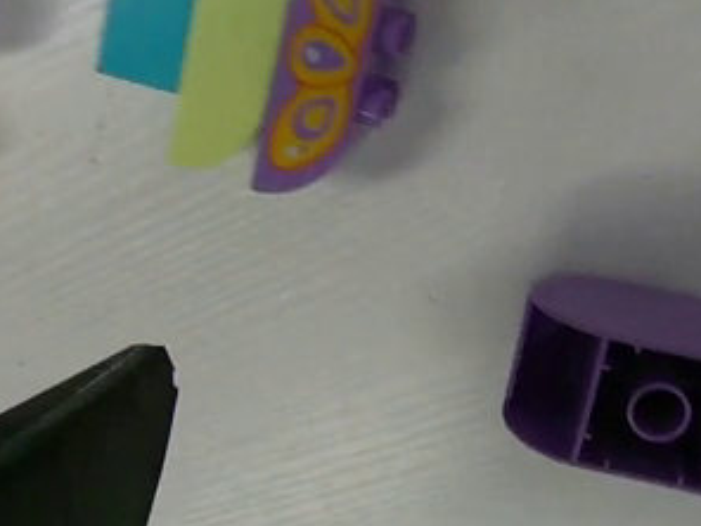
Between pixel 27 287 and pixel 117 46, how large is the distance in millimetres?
86

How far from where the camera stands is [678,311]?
7.91 inches

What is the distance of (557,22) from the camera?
211 mm

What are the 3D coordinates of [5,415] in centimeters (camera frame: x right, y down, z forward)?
(-4.2, 1.9, 11.9)

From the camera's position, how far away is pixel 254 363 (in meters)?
0.25

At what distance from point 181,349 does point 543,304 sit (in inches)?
4.10

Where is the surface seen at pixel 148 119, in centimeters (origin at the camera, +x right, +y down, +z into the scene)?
(-5.0, -3.6, 23.8)

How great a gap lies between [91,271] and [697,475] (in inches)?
6.29

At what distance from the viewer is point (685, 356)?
0.607ft

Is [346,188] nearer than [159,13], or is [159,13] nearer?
[159,13]

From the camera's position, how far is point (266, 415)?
25.5 cm

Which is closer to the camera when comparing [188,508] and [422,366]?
[422,366]

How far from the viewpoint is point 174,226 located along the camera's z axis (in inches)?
9.64

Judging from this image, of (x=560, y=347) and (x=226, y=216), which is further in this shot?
(x=226, y=216)

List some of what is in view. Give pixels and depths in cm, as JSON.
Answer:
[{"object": "table", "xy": [446, 366], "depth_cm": 24.0}]

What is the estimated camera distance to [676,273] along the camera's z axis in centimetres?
22.1

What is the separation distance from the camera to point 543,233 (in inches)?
8.87

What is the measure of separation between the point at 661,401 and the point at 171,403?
101 millimetres
